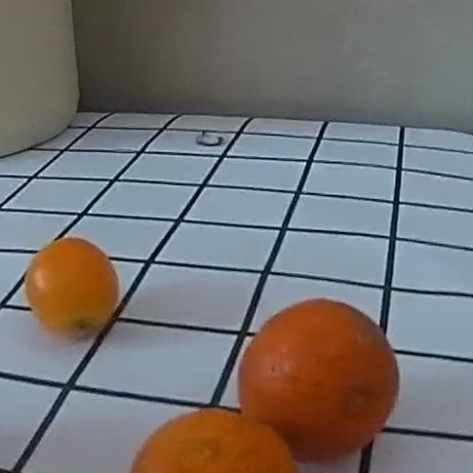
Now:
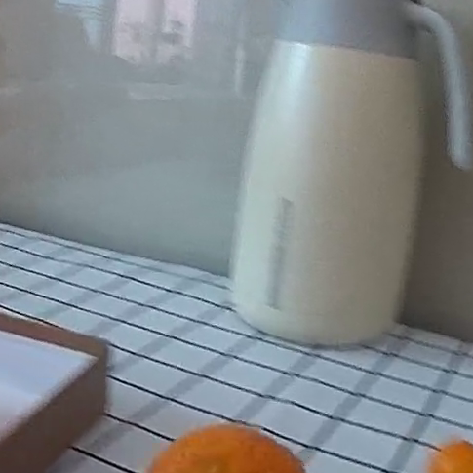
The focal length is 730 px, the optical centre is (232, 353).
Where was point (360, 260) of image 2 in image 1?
out of view
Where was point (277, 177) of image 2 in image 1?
out of view
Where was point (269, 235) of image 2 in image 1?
out of view
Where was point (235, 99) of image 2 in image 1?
out of view
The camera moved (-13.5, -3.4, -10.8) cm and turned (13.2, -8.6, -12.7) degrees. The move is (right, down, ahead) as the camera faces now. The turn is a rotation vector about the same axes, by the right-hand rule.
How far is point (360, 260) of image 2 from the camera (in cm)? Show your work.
Match in image 1: out of view, so can't triangulate
Depth by eye ≈ 51.0 cm
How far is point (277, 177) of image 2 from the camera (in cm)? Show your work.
Match in image 1: out of view, so can't triangulate
Depth by eye ≈ 50.5 cm
